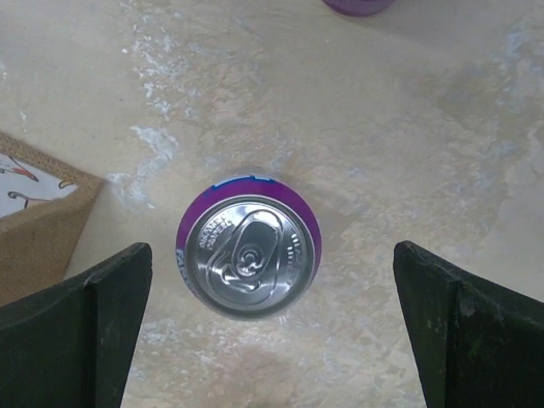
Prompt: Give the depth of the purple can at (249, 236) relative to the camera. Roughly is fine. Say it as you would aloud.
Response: Seventeen centimetres

